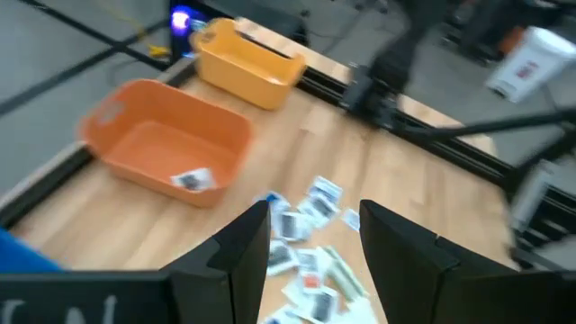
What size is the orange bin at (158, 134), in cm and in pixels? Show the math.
True size ≈ 21.5 cm
Edge pixels: (93, 111), (239, 168)
Apparent size = √((239 - 93)² + (168 - 111)²) = 157 px
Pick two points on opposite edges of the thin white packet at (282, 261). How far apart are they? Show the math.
True size ≈ 4.2 cm
Edge pixels: (281, 273), (285, 243)
Apparent size = √((285 - 281)² + (273 - 243)²) = 30 px
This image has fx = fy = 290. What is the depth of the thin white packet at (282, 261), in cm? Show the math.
Depth = focal length × true size / apparent size = 290 × 4.2 / 30 = 40.6 cm
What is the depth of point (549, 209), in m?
0.66
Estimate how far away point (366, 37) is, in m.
2.95
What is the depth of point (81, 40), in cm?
177.2
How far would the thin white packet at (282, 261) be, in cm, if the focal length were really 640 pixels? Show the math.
Depth = focal length × true size / apparent size = 640 × 4.2 / 30 = 89.6 cm
